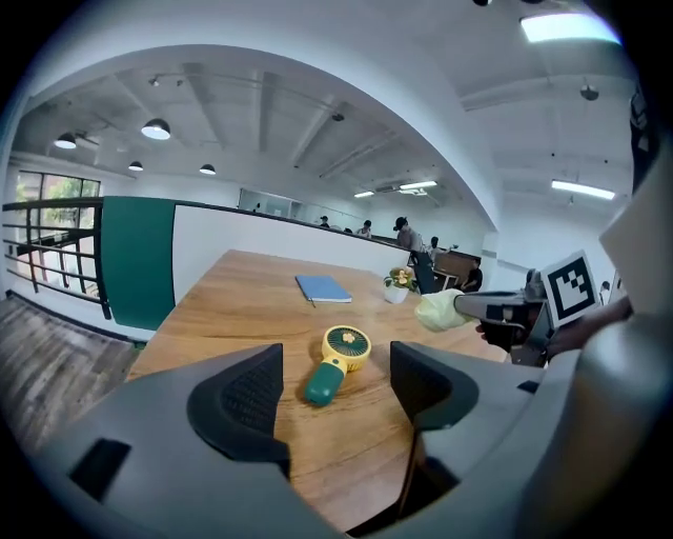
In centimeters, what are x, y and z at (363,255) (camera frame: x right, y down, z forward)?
(21.4, -9.8, 121.3)

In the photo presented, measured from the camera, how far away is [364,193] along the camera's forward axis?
5536 millimetres

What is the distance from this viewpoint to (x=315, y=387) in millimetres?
161

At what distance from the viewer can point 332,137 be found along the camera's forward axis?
10.800ft

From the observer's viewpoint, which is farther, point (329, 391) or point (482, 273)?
point (482, 273)

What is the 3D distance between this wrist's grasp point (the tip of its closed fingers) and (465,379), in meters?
0.08

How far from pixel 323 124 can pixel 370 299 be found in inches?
159.57

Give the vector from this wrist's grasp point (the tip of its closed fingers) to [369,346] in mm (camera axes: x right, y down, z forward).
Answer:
(48, 77, 136)

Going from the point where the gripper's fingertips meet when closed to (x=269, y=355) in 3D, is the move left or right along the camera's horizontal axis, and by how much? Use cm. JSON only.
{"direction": "left", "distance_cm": 4.1}

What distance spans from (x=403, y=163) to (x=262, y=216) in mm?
4311

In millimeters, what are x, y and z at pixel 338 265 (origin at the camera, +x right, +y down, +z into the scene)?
(18, -15, 1137)

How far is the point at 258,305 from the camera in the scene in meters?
0.35

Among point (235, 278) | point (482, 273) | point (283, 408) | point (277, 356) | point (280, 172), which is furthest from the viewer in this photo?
point (280, 172)

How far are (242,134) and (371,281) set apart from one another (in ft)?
17.01

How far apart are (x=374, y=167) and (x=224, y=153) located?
4796 millimetres

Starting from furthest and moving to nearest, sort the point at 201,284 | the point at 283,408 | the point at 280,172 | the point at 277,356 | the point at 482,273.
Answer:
the point at 280,172 → the point at 482,273 → the point at 201,284 → the point at 283,408 → the point at 277,356

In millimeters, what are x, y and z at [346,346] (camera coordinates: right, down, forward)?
(17, 124, 235)

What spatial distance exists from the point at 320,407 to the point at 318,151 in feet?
17.35

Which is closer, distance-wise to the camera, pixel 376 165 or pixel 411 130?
pixel 411 130

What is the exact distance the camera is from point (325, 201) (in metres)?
5.57

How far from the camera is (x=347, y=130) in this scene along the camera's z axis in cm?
291.7

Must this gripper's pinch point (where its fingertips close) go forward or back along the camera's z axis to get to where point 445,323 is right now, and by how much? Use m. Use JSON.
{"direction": "forward", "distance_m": 0.108}

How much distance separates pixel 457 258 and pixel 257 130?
6387 millimetres

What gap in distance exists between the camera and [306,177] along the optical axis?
206.40 inches

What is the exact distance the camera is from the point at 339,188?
561.5 centimetres

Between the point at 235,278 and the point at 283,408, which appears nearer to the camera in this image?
the point at 283,408

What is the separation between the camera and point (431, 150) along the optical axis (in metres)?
1.44
